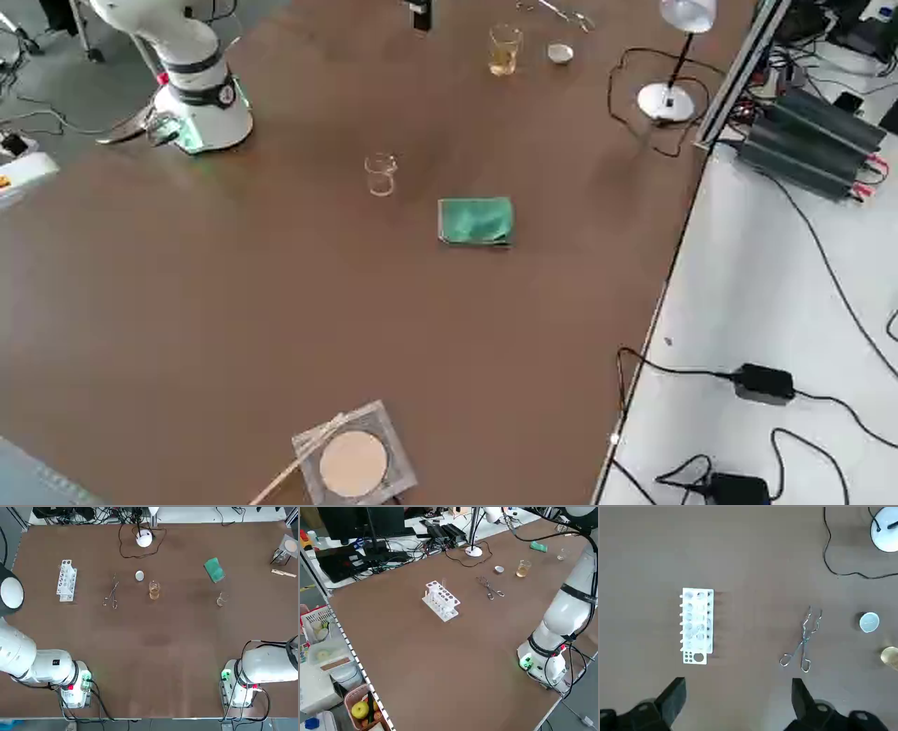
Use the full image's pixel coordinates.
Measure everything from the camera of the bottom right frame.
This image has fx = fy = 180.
Can you confirm the white test-tube rack near (697, 626) lies to the right of the end effector? Answer in JSON. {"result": false}
Along the approach axis, how far is the white test-tube rack near (697, 626) ahead of the jaws? (in centimetres) Round it. Answer in JSON. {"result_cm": 36}
